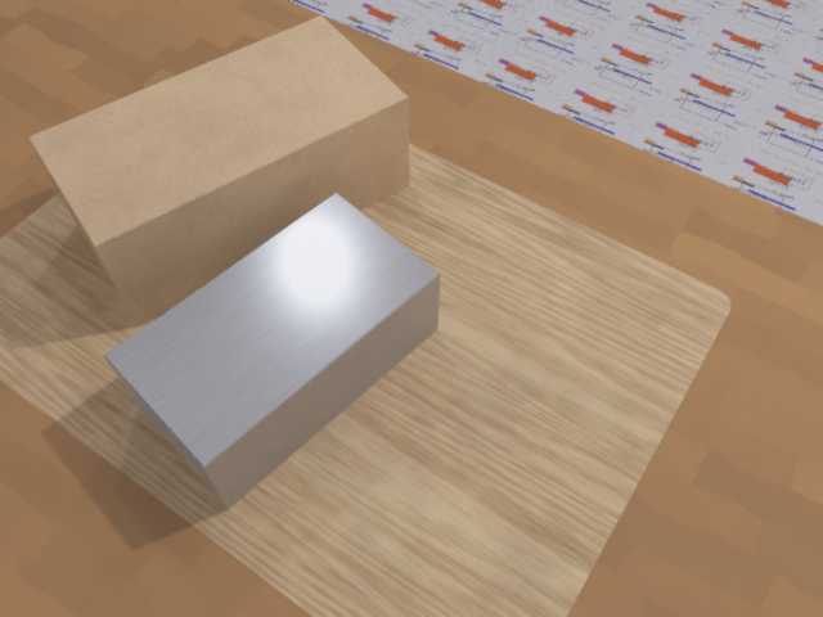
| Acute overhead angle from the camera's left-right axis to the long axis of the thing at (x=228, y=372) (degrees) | 45 |
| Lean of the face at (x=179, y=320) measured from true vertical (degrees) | 90 |
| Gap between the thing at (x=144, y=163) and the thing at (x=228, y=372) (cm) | 2.7 |
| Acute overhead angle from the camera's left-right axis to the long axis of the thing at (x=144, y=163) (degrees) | 35 |
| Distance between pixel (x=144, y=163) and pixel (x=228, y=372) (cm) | 15.6 |
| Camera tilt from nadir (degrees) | 34 |
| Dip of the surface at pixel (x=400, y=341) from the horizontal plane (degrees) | 90 |
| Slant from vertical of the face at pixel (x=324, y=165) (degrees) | 0 |
